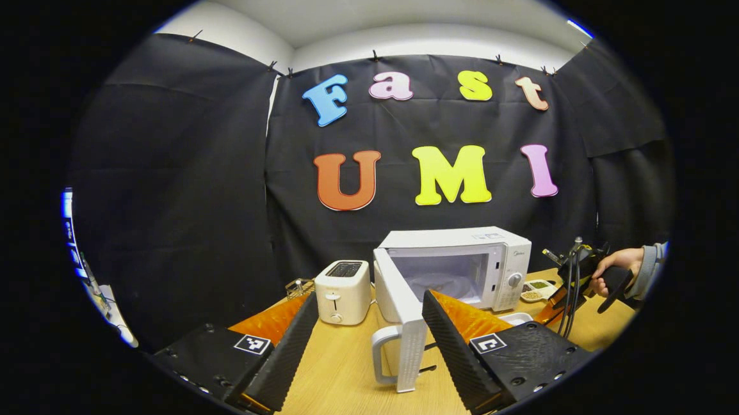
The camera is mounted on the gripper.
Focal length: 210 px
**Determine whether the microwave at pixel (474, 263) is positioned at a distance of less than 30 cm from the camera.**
no

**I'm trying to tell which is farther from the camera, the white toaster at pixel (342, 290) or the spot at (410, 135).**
the spot at (410, 135)

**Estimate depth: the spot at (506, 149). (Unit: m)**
0.759 m

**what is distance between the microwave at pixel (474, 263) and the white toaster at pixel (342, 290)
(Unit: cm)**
39.3 cm

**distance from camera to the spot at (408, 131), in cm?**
86.2 cm

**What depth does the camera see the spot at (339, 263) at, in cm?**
60.2 cm

